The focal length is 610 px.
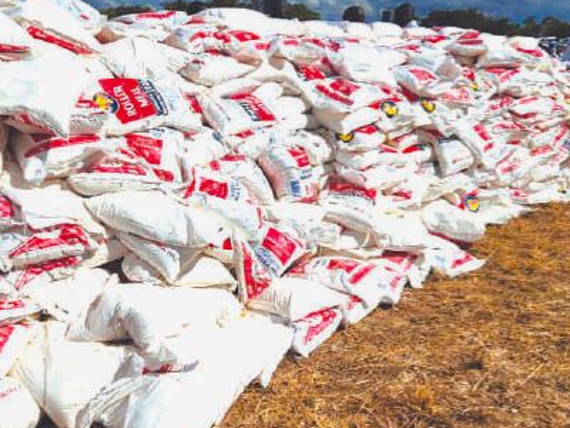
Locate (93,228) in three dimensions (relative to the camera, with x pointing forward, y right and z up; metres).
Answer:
(2.34, -0.74, -0.06)

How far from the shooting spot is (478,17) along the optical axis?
95.6 feet

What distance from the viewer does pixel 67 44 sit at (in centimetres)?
256

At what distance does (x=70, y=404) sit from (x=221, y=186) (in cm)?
107

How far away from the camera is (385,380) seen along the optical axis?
7.89 feet

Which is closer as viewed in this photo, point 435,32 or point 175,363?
point 175,363

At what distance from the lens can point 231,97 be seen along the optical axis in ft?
10.3

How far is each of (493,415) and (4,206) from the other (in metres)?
1.89

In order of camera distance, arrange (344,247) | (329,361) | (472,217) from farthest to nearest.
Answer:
1. (472,217)
2. (344,247)
3. (329,361)

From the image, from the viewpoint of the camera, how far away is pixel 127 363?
2.16 meters

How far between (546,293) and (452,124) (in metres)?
1.25

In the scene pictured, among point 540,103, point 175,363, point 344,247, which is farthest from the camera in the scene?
point 540,103

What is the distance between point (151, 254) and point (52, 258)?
1.20 ft

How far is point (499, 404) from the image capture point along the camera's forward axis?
2.25m

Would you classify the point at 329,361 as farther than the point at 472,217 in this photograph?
No

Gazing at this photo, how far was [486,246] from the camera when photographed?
13.3ft

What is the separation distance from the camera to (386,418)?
216 centimetres

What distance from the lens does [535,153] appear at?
4885mm

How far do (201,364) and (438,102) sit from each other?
2.55 meters

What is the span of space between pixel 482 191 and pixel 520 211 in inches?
23.7

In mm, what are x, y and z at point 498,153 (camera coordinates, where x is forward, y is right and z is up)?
(4306, 1495, 426)

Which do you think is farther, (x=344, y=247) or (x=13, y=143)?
(x=344, y=247)

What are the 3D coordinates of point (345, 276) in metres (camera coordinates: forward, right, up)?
(2.91, 0.29, -0.29)
